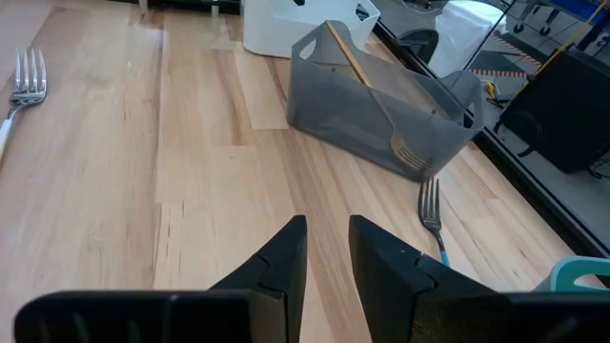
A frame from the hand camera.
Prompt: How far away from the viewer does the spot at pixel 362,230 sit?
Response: about 93 millimetres

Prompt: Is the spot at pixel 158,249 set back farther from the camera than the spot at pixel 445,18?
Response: no

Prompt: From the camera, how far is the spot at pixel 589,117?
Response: about 1732 millimetres

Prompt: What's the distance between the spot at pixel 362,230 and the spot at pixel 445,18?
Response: about 2265 millimetres

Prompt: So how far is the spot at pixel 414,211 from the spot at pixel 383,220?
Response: about 39 millimetres

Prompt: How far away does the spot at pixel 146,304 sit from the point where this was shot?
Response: about 34 millimetres

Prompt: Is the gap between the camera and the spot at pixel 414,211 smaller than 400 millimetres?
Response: yes

